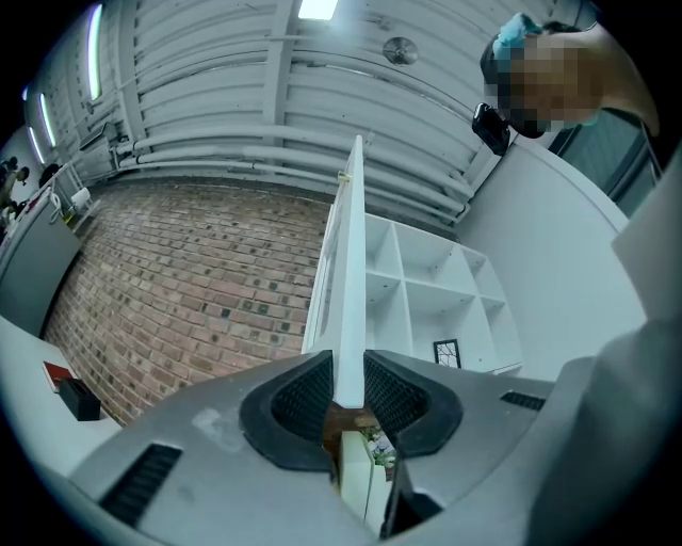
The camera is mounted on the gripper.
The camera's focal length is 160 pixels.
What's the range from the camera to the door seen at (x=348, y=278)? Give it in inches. 5.0 in
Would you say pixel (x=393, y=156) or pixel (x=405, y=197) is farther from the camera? Pixel (x=405, y=197)
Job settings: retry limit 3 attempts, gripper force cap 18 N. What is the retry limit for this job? 3 attempts
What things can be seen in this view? A grey gripper, a white panel, white shelves, a brick wall, white pipes, ceiling lights and a person with a blurred face.
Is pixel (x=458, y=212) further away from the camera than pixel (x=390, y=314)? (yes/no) Yes
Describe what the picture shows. A fisheye view from a gripper shows its jaws at the edge of an upright white panel beside white shelving, with a person at the upper right in a room with a brick wall.
